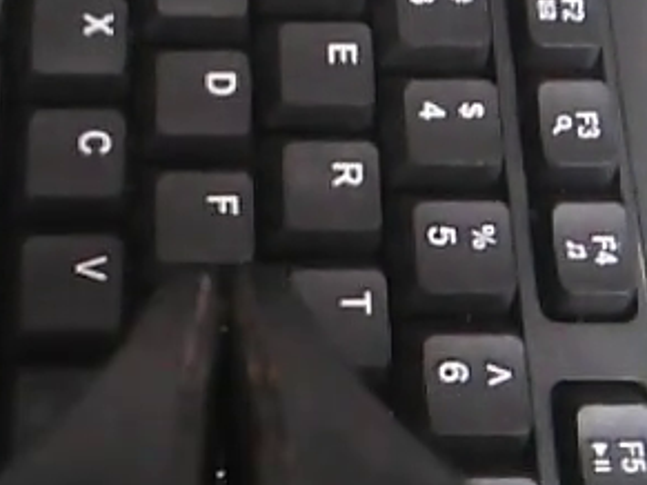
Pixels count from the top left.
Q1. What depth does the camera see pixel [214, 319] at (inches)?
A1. 4.0 inches.

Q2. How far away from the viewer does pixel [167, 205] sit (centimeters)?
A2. Pixel [167, 205] sits about 15.9 centimeters away.

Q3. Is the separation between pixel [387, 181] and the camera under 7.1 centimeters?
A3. No

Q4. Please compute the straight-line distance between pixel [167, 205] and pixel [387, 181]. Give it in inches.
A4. Somewhere around 1.3 inches.

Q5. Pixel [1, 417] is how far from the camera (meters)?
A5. About 0.153 meters from the camera.

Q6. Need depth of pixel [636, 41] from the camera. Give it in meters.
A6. Approximately 0.178 meters.

